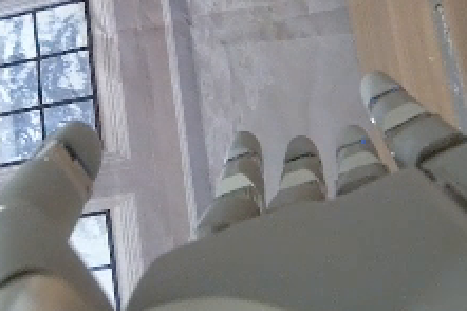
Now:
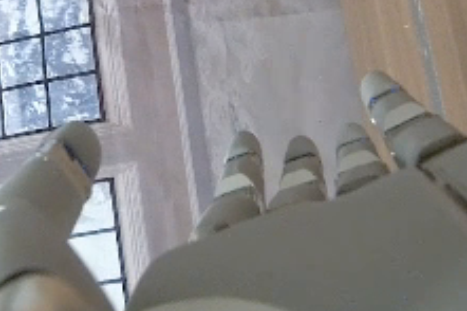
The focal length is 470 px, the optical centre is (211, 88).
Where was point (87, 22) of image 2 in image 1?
[85, 45]
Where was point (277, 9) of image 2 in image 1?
[285, 32]
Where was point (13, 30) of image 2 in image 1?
[9, 53]
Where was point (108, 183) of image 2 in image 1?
[104, 215]
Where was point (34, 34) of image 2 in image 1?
[31, 58]
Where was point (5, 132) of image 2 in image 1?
out of view
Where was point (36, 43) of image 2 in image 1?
[32, 67]
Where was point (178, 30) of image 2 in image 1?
[180, 54]
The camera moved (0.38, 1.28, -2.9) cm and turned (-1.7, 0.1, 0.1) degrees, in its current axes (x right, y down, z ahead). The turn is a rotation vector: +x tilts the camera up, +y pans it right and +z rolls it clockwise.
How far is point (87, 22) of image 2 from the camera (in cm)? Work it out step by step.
Same point in image 1: (85, 45)
Lens distortion: small, but non-square pixels can throw off triangulation
Depth ≈ 59.8 cm
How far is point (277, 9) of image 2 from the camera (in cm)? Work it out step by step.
Same point in image 1: (285, 32)
Lens distortion: small, but non-square pixels can throw off triangulation
Depth ≈ 57.7 cm
